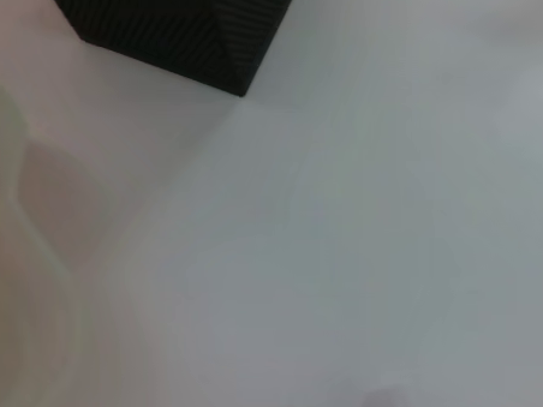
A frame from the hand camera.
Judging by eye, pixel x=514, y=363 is 22.7 centimetres from the camera.
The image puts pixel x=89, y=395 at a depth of 24.0 centimetres.
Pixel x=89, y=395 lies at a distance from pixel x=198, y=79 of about 11.5 centimetres.
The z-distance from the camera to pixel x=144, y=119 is 27.1 centimetres.
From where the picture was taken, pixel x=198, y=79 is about 26.9 centimetres away.
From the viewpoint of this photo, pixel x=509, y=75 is 25.9 centimetres away.
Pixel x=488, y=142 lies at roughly 25.2 centimetres from the camera.
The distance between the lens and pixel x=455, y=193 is 24.7 centimetres.
